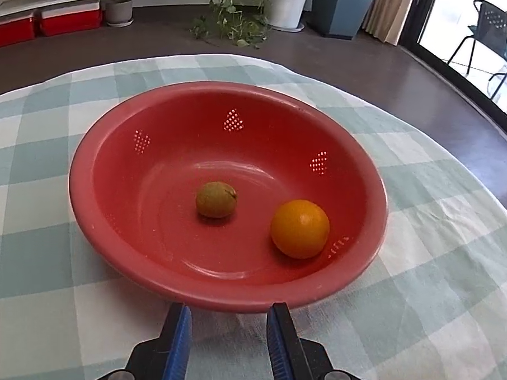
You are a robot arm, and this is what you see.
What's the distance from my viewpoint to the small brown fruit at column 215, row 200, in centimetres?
Roughly 23.9 cm
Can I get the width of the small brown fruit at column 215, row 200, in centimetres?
Roughly 2.8 cm
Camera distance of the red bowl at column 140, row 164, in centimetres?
Roughly 25.0 cm
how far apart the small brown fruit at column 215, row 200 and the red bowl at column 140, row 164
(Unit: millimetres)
Roughly 63 mm
